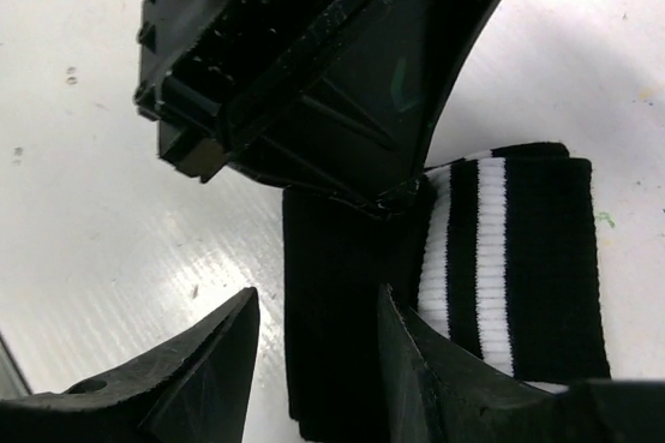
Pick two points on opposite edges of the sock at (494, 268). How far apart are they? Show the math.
Physical size ≈ 5.4 cm
Edge pixels: (421, 275), (595, 259)
Apparent size = √((595 - 421)² + (275 - 259)²) = 175 px
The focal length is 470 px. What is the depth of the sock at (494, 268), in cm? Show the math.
Distance = focal length × physical size / apparent size = 470 × 5.4 / 175 = 14.5 cm
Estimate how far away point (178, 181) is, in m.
0.193
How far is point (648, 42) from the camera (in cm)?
17.8
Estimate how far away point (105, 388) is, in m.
0.074
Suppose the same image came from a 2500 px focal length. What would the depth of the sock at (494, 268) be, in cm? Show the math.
Distance = focal length × physical size / apparent size = 2500 × 5.4 / 175 = 77.1 cm
